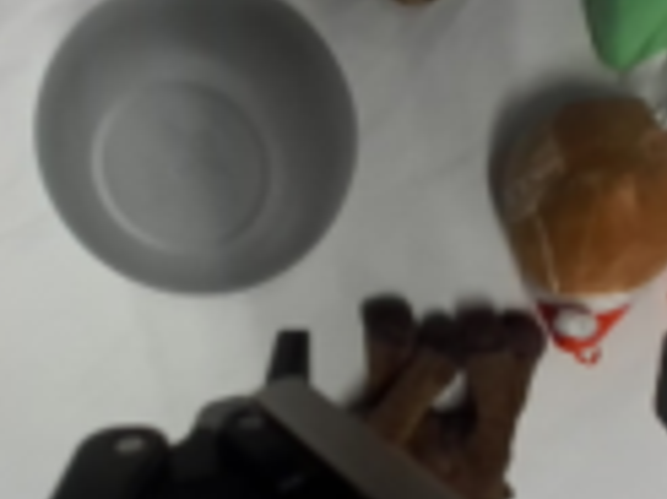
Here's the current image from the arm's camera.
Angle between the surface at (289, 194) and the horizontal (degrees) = 31
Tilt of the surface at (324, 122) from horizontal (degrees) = 48
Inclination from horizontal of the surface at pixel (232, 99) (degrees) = 27
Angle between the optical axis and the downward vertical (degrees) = 20
